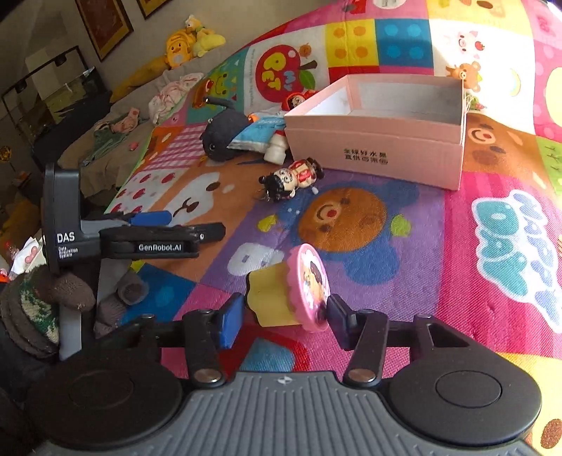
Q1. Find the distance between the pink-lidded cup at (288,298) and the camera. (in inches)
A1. ~4.7 inches.

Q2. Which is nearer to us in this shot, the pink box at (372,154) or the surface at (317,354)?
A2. The surface at (317,354).

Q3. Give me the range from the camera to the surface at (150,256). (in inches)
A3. ~7.2 inches.

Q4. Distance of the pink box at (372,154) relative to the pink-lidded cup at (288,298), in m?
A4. ~0.193 meters.

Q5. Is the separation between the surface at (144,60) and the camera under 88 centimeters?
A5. Nope.

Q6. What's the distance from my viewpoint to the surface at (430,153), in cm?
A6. ~20.9 centimeters.

